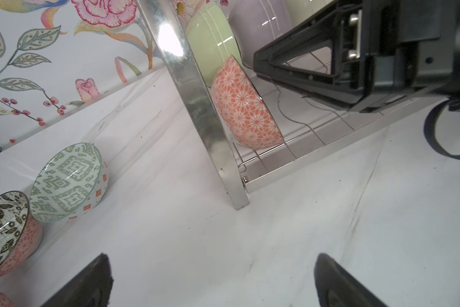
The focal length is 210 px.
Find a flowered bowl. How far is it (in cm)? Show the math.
Location: (239, 105)
Edges: (218, 71), (267, 147)
Size in pixels = √((267 - 218)² + (147 - 71)²) = 90 px
True size ≈ 9.4 cm
Depth = focal length × true size / size in pixels = 210 × 9.4 / 90 = 21.9 cm
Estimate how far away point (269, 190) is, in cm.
28.2
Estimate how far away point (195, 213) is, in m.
0.293
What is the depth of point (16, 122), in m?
0.500
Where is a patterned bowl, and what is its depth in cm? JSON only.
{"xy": [68, 190], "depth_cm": 35.1}
